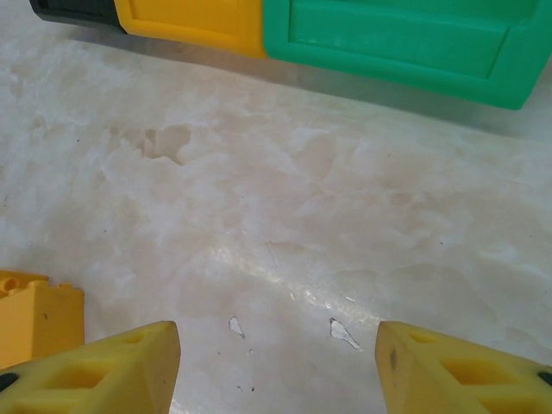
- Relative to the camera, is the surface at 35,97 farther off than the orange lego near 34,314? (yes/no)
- yes
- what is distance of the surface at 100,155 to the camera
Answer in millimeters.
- around 246 millimeters
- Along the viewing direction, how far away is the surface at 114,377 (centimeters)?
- around 6.3 centimeters
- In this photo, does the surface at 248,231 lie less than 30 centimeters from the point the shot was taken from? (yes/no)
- yes
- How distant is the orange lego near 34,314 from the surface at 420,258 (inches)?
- around 7.8 inches
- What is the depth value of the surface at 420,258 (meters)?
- around 0.149 meters
